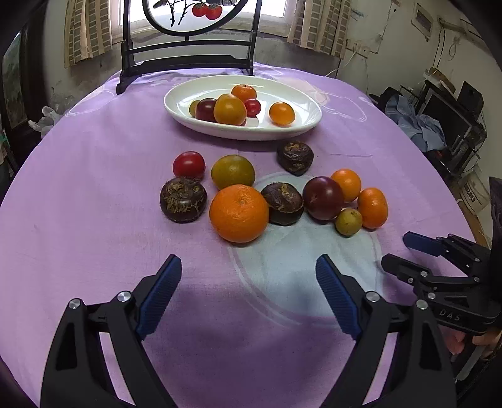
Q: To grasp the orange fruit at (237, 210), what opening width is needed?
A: Close to 44 millimetres.
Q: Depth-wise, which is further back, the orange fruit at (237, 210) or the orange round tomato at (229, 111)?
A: The orange round tomato, I'd say.
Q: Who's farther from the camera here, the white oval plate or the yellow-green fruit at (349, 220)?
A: It's the white oval plate.
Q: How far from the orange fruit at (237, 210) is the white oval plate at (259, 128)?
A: They're about 111 millimetres apart.
